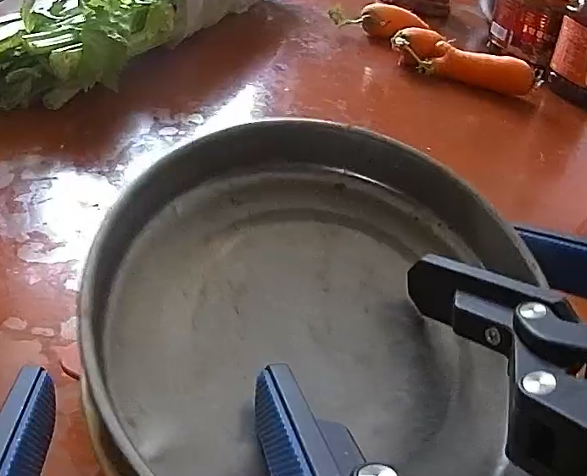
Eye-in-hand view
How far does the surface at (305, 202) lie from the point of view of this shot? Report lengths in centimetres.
18 cm, roughly.

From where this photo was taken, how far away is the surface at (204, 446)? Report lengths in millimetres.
I'd estimate 122 mm.

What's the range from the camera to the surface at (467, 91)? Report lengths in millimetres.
Depth: 416 mm.

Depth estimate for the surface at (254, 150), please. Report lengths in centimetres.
Approximately 17 cm.

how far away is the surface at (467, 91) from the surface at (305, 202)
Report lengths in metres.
It comes to 0.30 m.

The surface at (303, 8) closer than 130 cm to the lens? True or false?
True.

